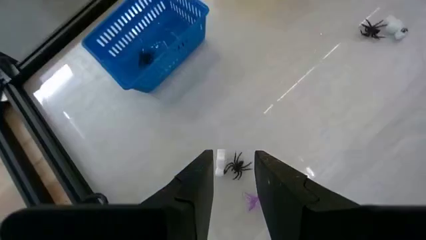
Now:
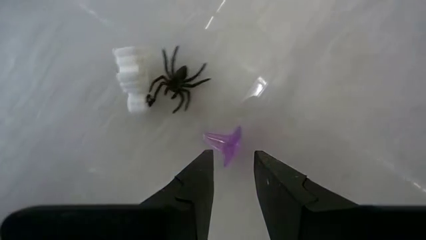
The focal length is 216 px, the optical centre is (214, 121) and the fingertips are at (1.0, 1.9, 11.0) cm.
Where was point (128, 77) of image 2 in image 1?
[219, 161]
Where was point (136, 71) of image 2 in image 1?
[223, 159]
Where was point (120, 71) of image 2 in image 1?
[217, 158]
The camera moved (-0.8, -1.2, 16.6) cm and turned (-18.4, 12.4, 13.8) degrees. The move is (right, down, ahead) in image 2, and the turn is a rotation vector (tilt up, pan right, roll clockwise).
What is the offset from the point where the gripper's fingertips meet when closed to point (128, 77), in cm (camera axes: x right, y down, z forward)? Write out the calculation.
Same point in image 1: (219, 161)
Lens distortion: small
Without the rotation = (219, 161) rotated by (18.4, -12.4, -13.8) degrees = (173, 95)
Disparity in x = 173 - 128 = 45 px
Pixels from centre = 173 - 214 = -41 px
Depth = (focal length * move right - pixels from centre * move ahead) / disparity = (216 * (-0.8) - (-41) * 16.6) / 45 = (-172.8 - (-680.6)) / 45 = 507.8 / 45 = 11.3 cm
Right of the camera = (x - centre x) * depth / focal length = (128 - 214) * 11.3 / 216 = -4.5 cm
Down from the camera = (y - centre y) * depth / focal length = (77 - 121) * 11.3 / 216 = -2.3 cm
From the fingertips = (right, down, depth) - fingertips = (-4.5, -2.3, 11.3) - (1.0, 1.9, 11.0) = (-5.5, -4.2, 0.3) cm
Is that point where the fingertips would close? no
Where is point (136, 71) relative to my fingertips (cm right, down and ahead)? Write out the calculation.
Same point in image 1: (223, 159)
Lens distortion: small
Without the rotation = (223, 159) rotated by (18.4, -12.4, -13.8) degrees = (176, 92)
Disparity in x = 176 - 136 = 40 px
Pixels from centre = 176 - 214 = -38 px
Depth = (focal length * move right - pixels from centre * move ahead) / disparity = (216 * (-0.8) - (-38) * 16.6) / 40 = (-172.8 - (-630.8)) / 40 = 458 / 40 = 11.4 cm
Right of the camera = (x - centre x) * depth / focal length = (136 - 214) * 11.4 / 216 = -4.1 cm
Down from the camera = (y - centre y) * depth / focal length = (71 - 121) * 11.4 / 216 = -2.6 cm
From the fingertips = (right, down, depth) - fingertips = (-4.1, -2.6, 11.4) - (1.0, 1.9, 11.0) = (-5.1, -4.5, 0.4) cm
Is that point where the fingertips would close? no
